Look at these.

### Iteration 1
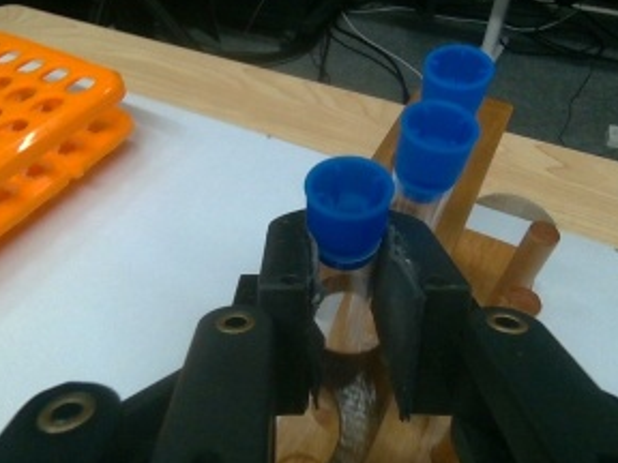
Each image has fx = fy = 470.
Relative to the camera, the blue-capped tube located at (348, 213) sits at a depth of 70 mm.

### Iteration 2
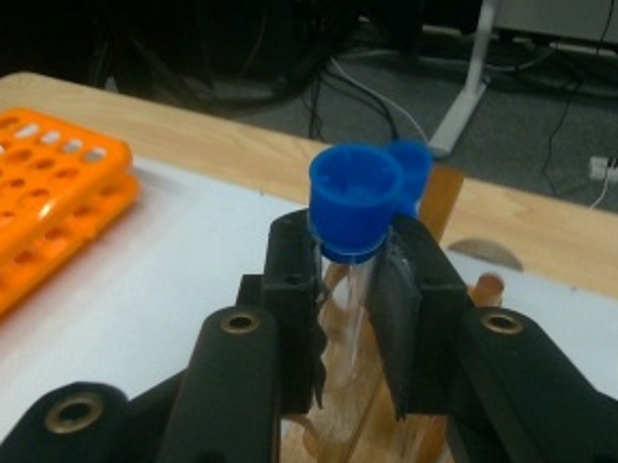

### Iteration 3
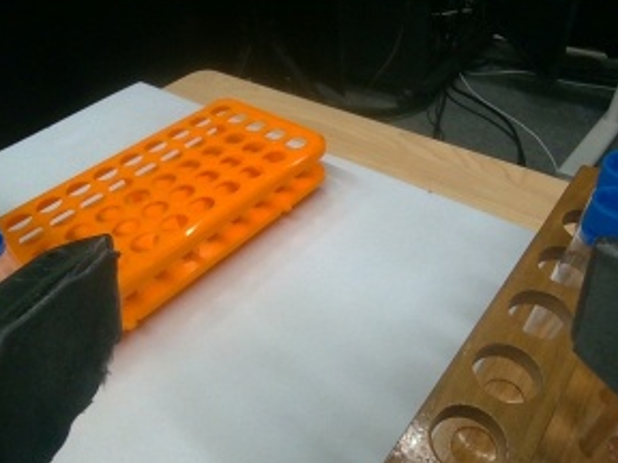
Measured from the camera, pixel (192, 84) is 600 mm away.

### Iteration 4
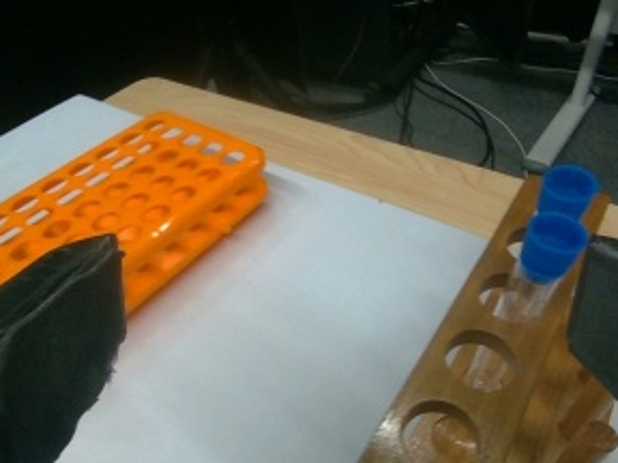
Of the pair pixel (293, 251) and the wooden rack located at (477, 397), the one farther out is pixel (293, 251).
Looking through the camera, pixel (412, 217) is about 330 mm away.
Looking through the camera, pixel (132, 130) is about 366 mm away.
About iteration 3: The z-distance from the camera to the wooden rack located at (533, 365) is 165 mm.
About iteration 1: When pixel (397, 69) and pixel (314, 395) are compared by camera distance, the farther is pixel (397, 69).
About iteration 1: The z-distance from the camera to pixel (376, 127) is 334 mm.
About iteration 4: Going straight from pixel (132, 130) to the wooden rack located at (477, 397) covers 321 mm.
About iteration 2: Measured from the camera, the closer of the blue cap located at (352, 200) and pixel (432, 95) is the blue cap located at (352, 200).
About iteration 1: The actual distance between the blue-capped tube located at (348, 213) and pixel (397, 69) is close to 1570 mm.
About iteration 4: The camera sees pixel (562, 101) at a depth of 1569 mm.
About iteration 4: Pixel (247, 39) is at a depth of 1497 mm.
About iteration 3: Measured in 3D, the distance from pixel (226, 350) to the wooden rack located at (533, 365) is 173 mm.
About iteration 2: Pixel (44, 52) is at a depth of 1302 mm.
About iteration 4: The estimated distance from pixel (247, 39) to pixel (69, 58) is 561 mm.
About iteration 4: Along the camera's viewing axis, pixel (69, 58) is 1161 mm out.
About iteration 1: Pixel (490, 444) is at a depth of 65 mm.
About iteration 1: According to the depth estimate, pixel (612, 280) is 220 mm from the camera.
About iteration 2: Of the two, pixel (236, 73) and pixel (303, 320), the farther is pixel (236, 73).
